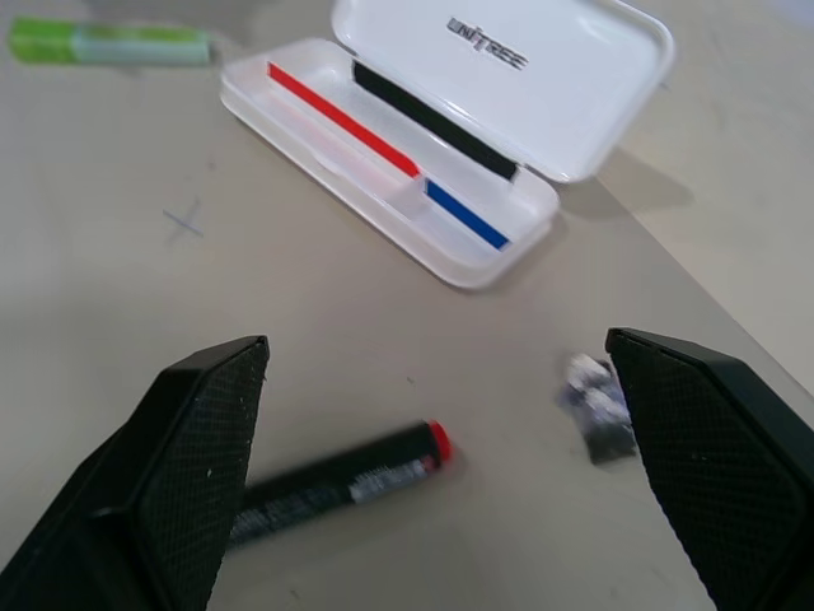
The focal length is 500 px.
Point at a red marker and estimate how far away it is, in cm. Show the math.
Pixel: (333, 480)
Endpoints: (326, 457), (343, 505)
Size in the image = √((343 − 326)² + (505 − 457)²) = 51 px
True size ≈ 1.7 cm
Depth = focal length × true size / size in the image = 500 × 1.7 / 51 = 16.7 cm
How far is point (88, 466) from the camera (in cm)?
6.0
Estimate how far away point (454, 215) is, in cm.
26.9
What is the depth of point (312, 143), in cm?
27.6
